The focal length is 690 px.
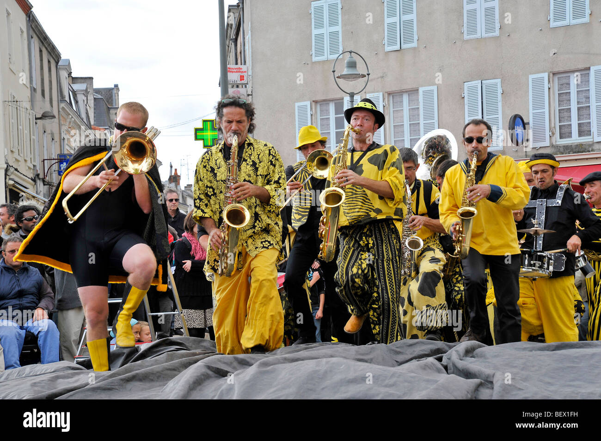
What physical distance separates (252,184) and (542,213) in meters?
3.46

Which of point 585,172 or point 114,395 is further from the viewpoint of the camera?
point 585,172

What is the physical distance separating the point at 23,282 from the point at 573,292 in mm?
5921

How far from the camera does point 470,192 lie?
611 cm

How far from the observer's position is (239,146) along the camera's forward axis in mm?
5926

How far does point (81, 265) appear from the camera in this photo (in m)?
5.25

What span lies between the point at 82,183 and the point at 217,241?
117 cm

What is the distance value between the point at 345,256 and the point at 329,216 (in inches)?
15.7

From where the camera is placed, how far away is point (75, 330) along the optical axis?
26.4 ft

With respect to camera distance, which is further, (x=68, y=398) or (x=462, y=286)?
(x=462, y=286)

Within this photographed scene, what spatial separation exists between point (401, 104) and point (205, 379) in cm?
1856

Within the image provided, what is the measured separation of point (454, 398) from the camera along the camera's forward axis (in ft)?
11.2

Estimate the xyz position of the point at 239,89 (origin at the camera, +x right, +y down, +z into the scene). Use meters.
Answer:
(-1.72, -3.69, 19.50)

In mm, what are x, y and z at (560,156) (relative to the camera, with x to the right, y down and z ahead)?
(7210, -1782, 19156)

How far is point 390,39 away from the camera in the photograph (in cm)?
2164

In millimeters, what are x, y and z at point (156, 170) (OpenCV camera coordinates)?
(-1172, -405, 5605)

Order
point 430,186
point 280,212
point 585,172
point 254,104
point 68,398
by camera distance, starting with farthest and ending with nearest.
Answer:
point 254,104 → point 585,172 → point 430,186 → point 280,212 → point 68,398

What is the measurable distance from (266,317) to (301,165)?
2521mm

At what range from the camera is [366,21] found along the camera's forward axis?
72.2 ft

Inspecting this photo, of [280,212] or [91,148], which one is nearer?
[91,148]

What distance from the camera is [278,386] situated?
372cm

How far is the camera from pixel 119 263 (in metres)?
5.26

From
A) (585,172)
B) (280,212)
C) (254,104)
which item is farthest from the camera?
(254,104)
